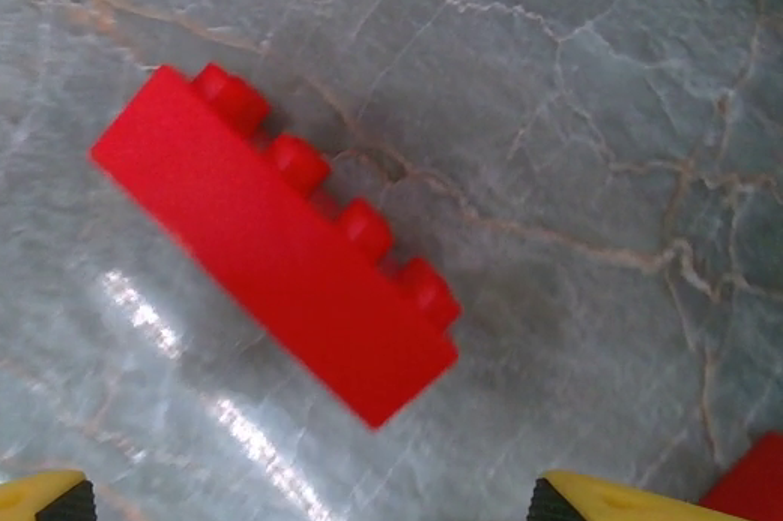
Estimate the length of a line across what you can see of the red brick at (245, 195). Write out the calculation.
Actual size ≈ 6.3 cm
Opposite edges: (139, 91), (434, 379)
Apparent size = √((434 − 139)² + (379 − 91)²) = 412 px
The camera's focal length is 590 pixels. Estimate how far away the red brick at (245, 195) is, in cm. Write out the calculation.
Distance from the camera = focal length × actual size ÷ apparent size = 590 × 6.3 ÷ 412 = 9.0 cm
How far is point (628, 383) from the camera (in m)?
0.12
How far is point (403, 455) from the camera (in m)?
0.13
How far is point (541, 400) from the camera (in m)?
0.12
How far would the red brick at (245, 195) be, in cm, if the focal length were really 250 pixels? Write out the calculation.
Distance from the camera = focal length × actual size ÷ apparent size = 250 × 6.3 ÷ 412 = 3.8 cm
